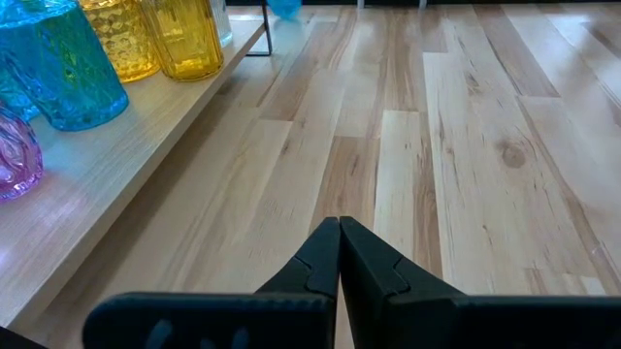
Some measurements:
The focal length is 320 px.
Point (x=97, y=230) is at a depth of 19 centimetres.
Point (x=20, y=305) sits 15 centimetres from the camera.
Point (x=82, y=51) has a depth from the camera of 24 centimetres.
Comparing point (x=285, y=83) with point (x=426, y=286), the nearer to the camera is point (x=426, y=286).
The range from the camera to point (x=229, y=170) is 27 centimetres.
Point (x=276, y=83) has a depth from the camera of 38 centimetres.
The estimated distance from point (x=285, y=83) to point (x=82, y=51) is 20 centimetres.
